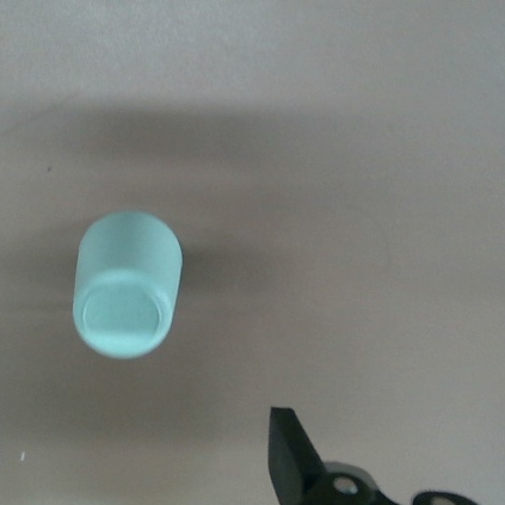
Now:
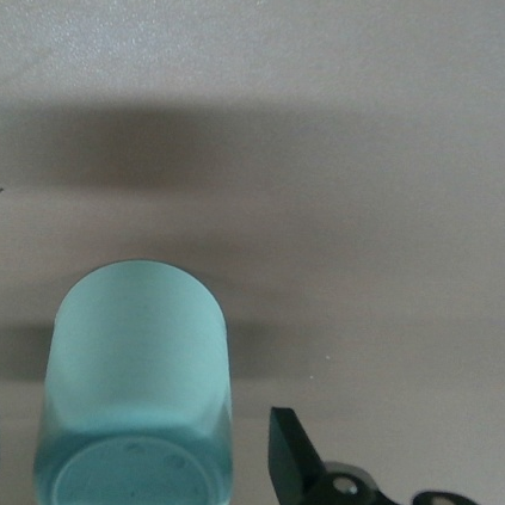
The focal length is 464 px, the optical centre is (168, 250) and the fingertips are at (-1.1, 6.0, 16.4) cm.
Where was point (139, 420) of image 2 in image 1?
[125, 276]
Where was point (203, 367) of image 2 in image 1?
[162, 262]
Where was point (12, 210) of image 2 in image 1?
[56, 182]
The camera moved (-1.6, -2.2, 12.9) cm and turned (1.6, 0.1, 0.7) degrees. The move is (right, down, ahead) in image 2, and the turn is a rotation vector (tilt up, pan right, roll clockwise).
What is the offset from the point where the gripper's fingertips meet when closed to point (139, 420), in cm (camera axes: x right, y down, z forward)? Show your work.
Match in image 1: (125, 276)
Lens distortion: small
Corrected for the turn = (125, 276) rotated by (-1.6, -0.1, -0.7) degrees = (124, 290)
Disparity in y = 290 - 420 = -130 px
Pixels from centre = 290 - 250 = 40 px
Depth = (focal length * move down - pixels from centre * move ahead) / disparity = (464 * (-2.2) - 40 * 12.9) / (-130) = (-1020.8 - 516) / (-130) = -1536.8 / (-130) = 11.8 cm
Right of the camera = (x - centre x) * depth / focal length = (139 - 168) * 11.8 / 464 = -0.7 cm
Down from the camera = (y - centre y) * depth / focal length = (420 - 250) * 11.8 / 464 = 4.3 cm
From the fingertips = (right, down, depth) - fingertips = (-0.7, 4.3, 11.8) - (-1.1, 6.0, 16.4) = (0.4, -1.7, -4.6) cm
Would closing now pinch that exact spot? no
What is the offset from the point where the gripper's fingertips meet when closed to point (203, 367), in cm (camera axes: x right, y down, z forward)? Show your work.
Match in image 1: (162, 262)
Lens distortion: small
Corrected for the turn = (162, 262) rotated by (-1.6, -0.1, -0.7) degrees = (161, 275)
Disparity in y = 275 - 367 = -92 px
Pixels from centre = 275 - 250 = 25 px
Depth = (focal length * move down - pixels from centre * move ahead) / disparity = (464 * (-2.2) - 25 * 12.9) / (-92) = (-1020.8 - 322.5) / (-92) = -1343.3 / (-92) = 14.6 cm
Right of the camera = (x - centre x) * depth / focal length = (203 - 168) * 14.6 / 464 = 1.1 cm
Down from the camera = (y - centre y) * depth / focal length = (367 - 250) * 14.6 / 464 = 3.7 cm
From the fingertips = (right, down, depth) - fingertips = (1.1, 3.7, 14.6) - (-1.1, 6.0, 16.4) = (2.2, -2.3, -1.8) cm
Would closing now pinch that exact spot? no
